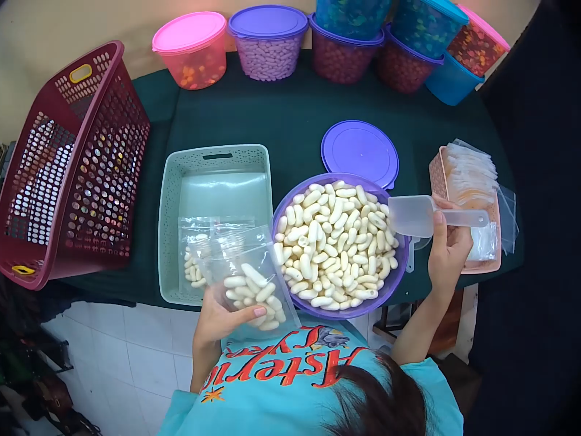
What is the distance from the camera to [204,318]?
25.1cm

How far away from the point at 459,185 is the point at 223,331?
0.558m

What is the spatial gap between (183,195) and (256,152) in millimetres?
198

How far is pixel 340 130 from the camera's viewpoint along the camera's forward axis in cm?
51.7

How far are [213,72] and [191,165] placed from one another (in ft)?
1.097

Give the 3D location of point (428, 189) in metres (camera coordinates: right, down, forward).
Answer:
(0.367, -0.072, 0.506)

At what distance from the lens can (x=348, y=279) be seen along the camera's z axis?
30.5cm

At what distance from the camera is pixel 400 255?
0.314 metres

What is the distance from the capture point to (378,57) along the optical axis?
48.9cm

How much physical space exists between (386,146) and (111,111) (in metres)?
0.651

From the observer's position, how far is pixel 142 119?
473mm

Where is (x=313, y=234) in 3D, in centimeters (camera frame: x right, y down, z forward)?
(3.1, 2.2, 30.1)

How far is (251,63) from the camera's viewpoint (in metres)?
0.492

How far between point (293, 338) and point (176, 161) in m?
0.426

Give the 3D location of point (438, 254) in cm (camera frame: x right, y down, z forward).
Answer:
(17.3, 4.3, 21.6)

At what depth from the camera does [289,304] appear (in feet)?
0.907

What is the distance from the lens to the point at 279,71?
1.715ft

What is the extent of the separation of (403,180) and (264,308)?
0.469 m
